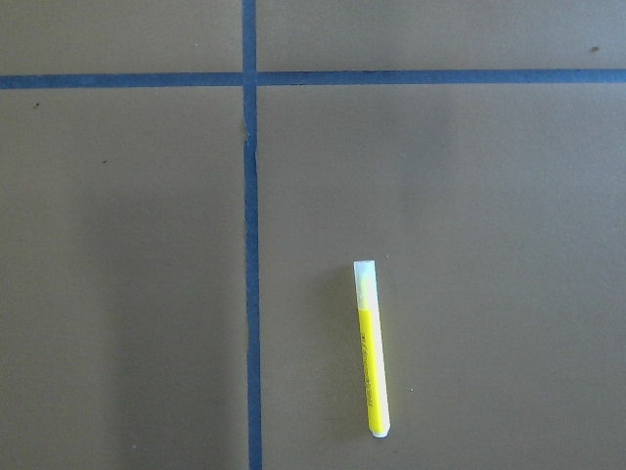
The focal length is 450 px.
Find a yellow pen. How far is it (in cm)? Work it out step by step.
Location: (364, 268)
Endpoints: (363, 260), (380, 437)
Span in the image = √((380 − 363)² + (437 − 260)²) = 178 px
Physical span ≈ 13.6 cm
Depth = focal length × physical span ÷ span in the image = 450 × 13.6 ÷ 178 = 34.4 cm
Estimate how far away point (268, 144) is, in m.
0.34
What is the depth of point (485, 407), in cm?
35.2
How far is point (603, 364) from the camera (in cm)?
35.2
